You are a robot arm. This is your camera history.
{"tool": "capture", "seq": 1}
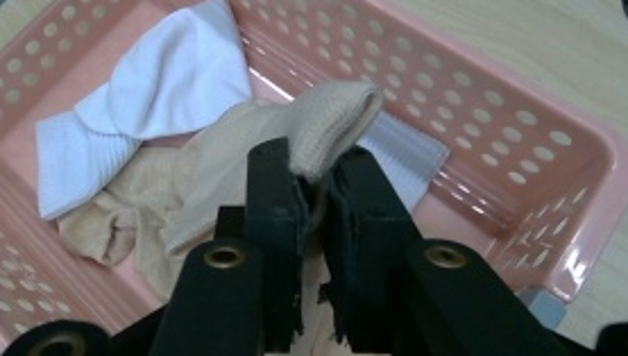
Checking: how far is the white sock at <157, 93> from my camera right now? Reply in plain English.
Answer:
Estimated at 27.4 cm.
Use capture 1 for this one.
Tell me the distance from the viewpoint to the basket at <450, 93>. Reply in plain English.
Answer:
About 23.4 cm.
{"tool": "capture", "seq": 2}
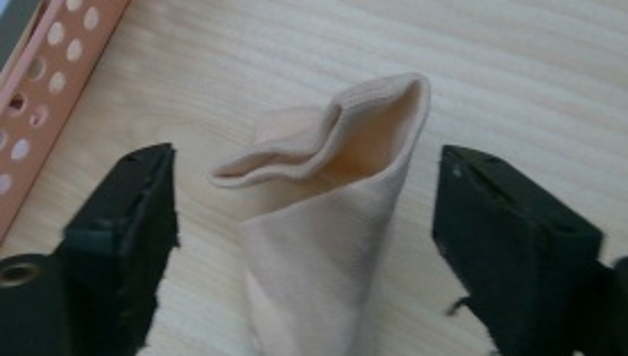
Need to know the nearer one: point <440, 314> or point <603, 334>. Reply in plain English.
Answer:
Going with point <603, 334>.
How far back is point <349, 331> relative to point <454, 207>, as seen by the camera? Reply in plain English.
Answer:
Depth difference is 6.5 cm.
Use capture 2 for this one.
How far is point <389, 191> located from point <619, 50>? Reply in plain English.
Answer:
Looks like 15.0 cm.
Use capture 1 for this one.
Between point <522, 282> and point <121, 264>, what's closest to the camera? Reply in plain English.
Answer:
Point <522, 282> is closer to the camera.
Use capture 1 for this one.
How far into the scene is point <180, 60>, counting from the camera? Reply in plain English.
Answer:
The camera is 28.6 cm from point <180, 60>.
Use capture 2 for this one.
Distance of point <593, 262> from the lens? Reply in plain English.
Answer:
Depth: 7.4 cm.
